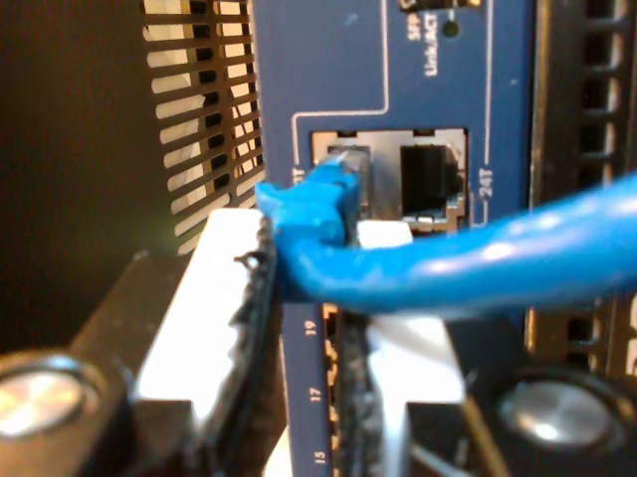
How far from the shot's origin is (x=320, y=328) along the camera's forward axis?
0.112m

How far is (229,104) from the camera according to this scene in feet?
1.372

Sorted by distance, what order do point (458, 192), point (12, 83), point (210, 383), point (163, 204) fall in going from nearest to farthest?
point (210, 383) < point (458, 192) < point (12, 83) < point (163, 204)

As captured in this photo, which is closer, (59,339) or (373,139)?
(373,139)

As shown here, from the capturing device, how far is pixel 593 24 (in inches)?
2.88

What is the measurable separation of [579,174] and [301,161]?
0.043 meters

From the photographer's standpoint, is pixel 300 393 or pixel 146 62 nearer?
pixel 300 393

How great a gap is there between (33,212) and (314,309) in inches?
7.37

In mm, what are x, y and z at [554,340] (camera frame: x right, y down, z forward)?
(34, 15, 91)

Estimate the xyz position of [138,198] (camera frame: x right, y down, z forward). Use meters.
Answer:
(-0.098, -0.020, 0.321)

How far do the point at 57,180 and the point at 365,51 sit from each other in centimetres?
21.1

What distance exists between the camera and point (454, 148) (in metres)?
0.093

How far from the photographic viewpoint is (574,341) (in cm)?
9.0

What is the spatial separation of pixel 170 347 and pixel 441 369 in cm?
3.2

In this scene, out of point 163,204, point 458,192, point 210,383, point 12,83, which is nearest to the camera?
point 210,383

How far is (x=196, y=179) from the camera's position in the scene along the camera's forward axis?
379 mm

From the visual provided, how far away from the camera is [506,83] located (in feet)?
0.290

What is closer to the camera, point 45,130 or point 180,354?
point 180,354

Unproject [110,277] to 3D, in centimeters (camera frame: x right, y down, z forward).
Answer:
(-10.6, 2.0, 30.1)

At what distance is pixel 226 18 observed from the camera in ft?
1.366

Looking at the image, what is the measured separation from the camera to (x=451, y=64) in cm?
8.9

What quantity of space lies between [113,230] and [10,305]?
70mm
